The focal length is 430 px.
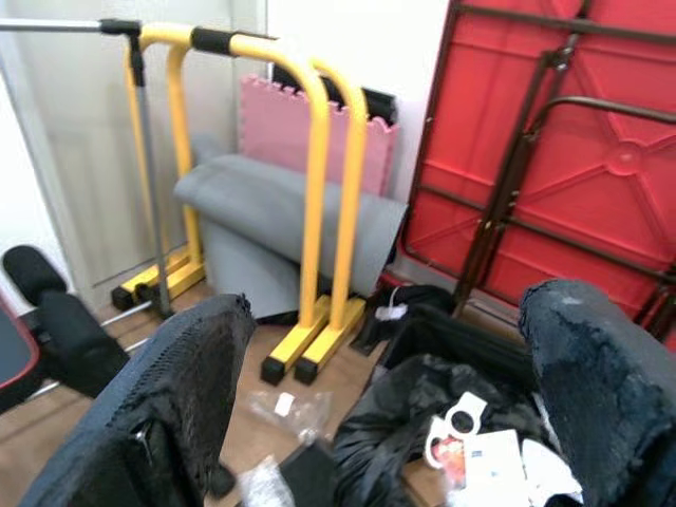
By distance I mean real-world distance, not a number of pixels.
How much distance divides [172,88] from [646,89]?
1022mm

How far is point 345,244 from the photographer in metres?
1.04

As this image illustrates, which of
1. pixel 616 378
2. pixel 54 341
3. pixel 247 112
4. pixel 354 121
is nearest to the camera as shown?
pixel 616 378

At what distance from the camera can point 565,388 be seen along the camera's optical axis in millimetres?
81

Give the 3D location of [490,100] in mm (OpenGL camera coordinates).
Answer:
(341, 331, -956)

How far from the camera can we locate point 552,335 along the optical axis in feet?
0.28

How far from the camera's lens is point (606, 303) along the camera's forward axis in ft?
0.27

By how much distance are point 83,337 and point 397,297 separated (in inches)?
35.94

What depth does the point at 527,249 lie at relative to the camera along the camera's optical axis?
1038mm

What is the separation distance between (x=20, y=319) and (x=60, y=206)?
596 millimetres

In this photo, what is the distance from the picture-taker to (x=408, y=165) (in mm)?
1208

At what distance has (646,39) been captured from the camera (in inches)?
30.19

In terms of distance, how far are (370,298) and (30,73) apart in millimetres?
1031

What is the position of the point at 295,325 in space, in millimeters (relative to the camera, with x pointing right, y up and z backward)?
(-128, -228, -1282)

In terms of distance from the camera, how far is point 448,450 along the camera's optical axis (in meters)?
0.82

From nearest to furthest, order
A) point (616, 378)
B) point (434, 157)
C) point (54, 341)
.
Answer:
point (616, 378)
point (54, 341)
point (434, 157)

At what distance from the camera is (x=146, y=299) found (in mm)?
1216

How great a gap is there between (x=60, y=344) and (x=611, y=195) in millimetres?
1005

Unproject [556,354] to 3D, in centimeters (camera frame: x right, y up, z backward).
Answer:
(4.2, -2.0, -8.3)

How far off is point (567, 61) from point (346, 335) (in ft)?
2.83

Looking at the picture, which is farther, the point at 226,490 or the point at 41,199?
the point at 41,199

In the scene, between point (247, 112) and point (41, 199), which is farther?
point (247, 112)

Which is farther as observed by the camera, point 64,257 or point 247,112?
point 247,112
